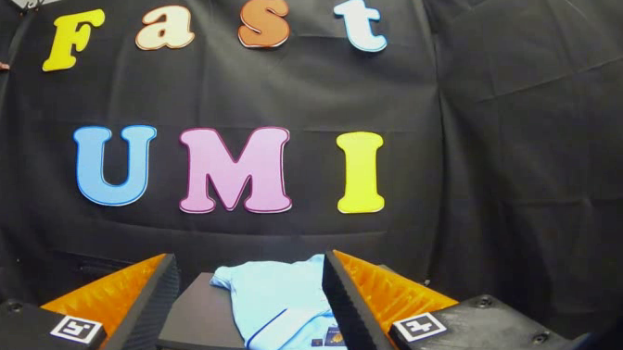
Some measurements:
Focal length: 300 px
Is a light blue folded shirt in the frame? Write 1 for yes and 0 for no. 1
